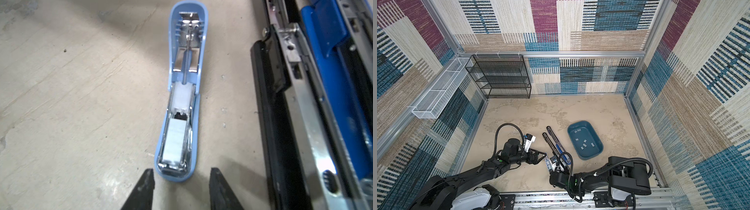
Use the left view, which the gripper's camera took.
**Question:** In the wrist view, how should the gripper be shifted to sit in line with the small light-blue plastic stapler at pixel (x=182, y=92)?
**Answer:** 0.2 centimetres to the right and 3.0 centimetres up

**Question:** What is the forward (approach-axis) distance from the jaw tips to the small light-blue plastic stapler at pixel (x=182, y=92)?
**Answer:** 4.2 centimetres

